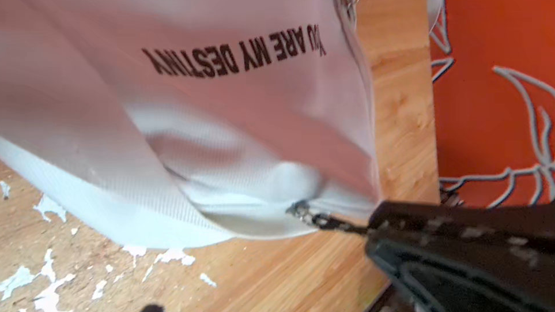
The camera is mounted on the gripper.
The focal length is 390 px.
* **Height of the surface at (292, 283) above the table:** 0 mm
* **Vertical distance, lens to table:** 231 mm
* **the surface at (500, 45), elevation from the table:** 70 mm
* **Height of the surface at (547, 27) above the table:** 131 mm
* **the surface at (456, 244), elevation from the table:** 188 mm
